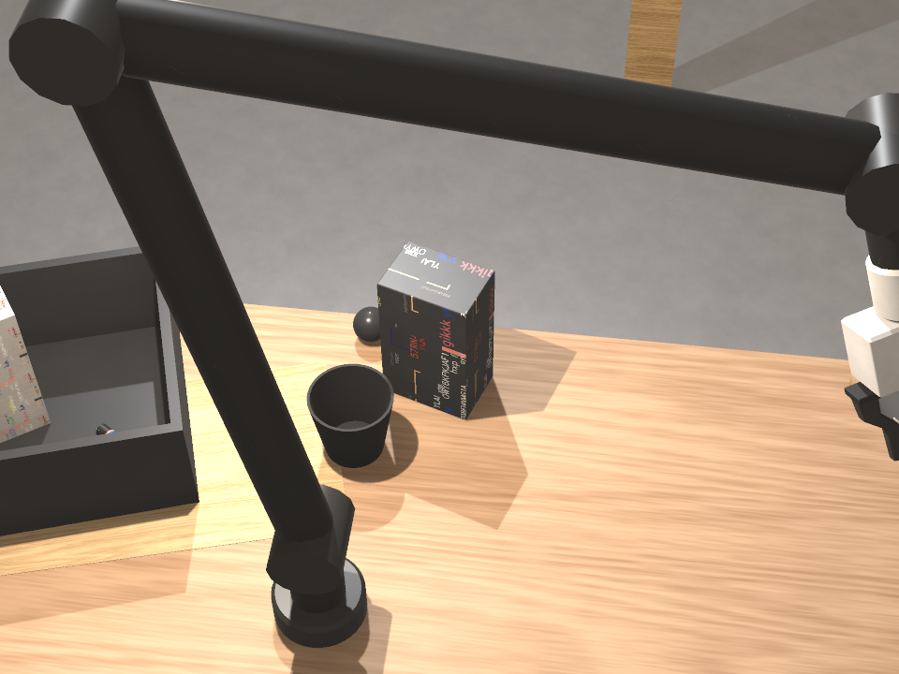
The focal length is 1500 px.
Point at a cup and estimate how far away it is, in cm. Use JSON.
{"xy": [351, 408], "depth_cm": 158.9}
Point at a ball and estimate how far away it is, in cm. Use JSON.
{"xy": [367, 324], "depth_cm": 165.1}
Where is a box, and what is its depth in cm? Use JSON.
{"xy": [436, 329], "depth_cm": 151.6}
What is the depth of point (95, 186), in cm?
309.1
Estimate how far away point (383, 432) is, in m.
1.537
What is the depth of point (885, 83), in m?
3.288
